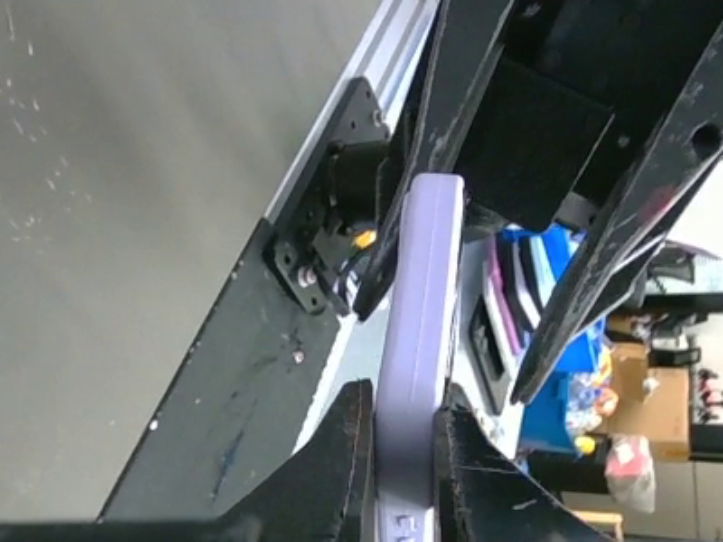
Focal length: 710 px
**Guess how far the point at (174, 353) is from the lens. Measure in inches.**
Roughly 14.7 in

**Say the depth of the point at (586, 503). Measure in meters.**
Roughly 3.907 m

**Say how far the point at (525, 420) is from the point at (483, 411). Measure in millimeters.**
Roughly 2199 mm

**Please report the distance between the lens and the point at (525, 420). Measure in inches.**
Roughly 113.4 in

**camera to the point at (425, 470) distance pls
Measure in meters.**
Roughly 0.120 m

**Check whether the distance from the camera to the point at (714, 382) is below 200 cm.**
No

